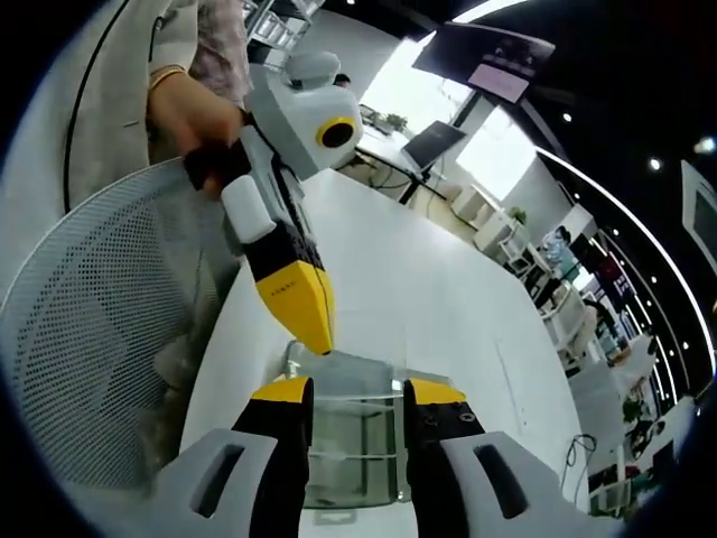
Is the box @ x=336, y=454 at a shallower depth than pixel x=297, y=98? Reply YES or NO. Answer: NO
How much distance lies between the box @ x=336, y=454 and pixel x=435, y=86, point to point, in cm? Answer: 502.3 cm
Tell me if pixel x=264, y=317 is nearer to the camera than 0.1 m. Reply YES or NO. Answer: NO
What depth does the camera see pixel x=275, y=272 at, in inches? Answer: 4.1 in
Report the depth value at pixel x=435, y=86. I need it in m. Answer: 3.256 m
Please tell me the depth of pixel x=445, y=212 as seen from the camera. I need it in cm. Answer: 406.8 cm
